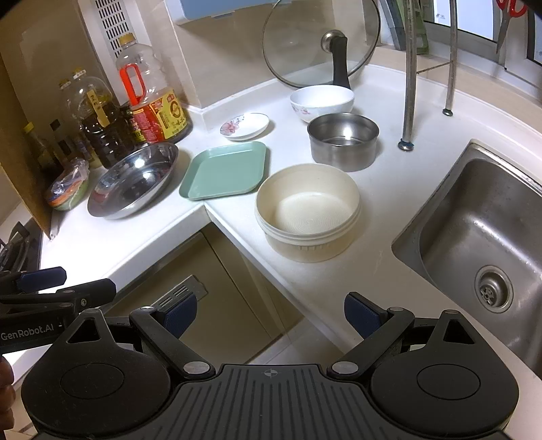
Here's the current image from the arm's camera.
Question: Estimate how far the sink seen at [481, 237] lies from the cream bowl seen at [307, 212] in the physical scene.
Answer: Roughly 45.4 centimeters.

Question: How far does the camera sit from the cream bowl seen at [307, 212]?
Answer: I'd say 32.4 centimeters.

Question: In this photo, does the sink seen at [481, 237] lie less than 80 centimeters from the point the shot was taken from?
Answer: yes

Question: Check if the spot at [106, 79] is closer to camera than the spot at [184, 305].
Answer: no

